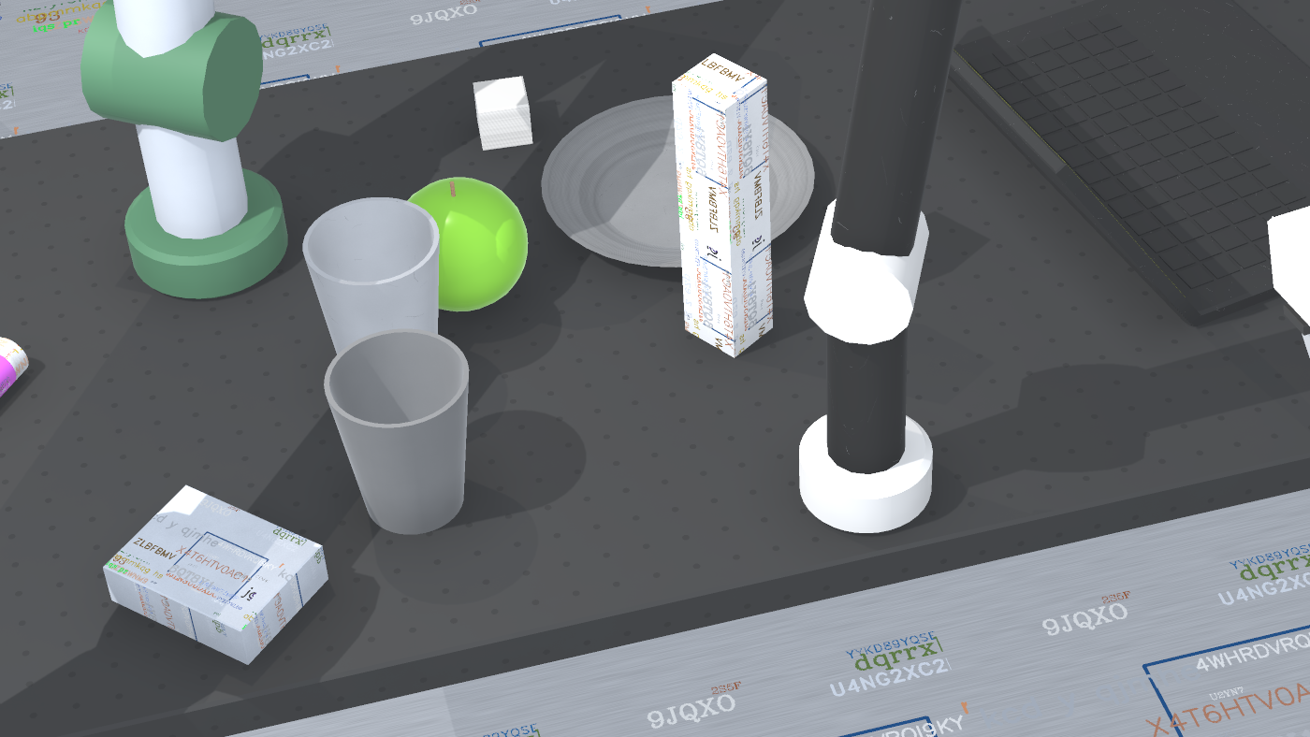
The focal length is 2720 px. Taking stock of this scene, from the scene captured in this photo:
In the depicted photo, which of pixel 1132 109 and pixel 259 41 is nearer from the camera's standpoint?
pixel 259 41

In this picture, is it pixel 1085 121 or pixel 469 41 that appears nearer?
pixel 1085 121

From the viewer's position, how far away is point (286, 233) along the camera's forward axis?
172.6 centimetres

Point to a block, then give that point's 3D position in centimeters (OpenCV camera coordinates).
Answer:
(502, 113), at (-9.9, -16.6, 177.4)

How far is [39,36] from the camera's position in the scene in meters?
3.344

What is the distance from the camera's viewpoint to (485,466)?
5.170 feet

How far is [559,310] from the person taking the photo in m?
1.672

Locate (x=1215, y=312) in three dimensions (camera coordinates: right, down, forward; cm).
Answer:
(33.6, -3.3, 163.1)

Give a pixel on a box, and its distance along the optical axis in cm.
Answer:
[216,573], 148.4 cm

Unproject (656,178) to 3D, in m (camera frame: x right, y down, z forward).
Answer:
(0.001, -0.123, 1.757)

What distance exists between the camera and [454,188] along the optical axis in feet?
5.357

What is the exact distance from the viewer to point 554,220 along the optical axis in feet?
5.595

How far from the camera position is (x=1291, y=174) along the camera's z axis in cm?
171.7

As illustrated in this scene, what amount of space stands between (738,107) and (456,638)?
1.092 ft

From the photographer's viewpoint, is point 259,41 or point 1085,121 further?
point 1085,121

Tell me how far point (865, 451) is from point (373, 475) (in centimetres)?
27.1

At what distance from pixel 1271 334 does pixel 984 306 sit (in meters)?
0.171

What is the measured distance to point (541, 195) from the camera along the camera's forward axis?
5.761ft

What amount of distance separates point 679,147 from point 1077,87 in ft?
1.181
